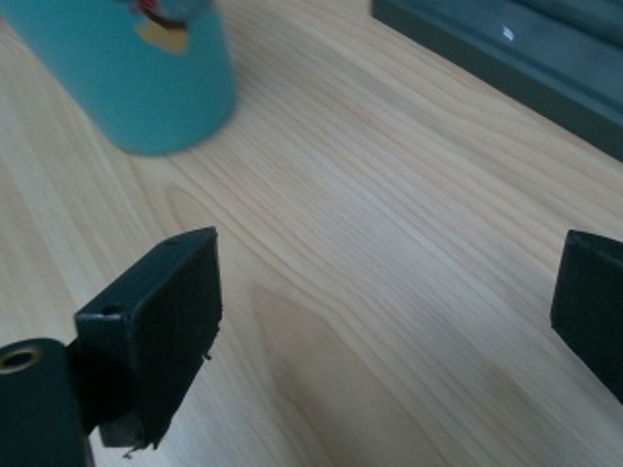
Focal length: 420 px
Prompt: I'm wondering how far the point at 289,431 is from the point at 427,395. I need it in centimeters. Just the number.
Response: 3.8

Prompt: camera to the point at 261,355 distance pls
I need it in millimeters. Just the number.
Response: 125

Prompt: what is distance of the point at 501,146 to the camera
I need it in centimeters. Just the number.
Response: 16.1

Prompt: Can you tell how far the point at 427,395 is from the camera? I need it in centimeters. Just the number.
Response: 11.3

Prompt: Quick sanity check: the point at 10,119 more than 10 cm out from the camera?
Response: yes

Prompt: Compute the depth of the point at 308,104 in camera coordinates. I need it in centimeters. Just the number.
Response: 18.8

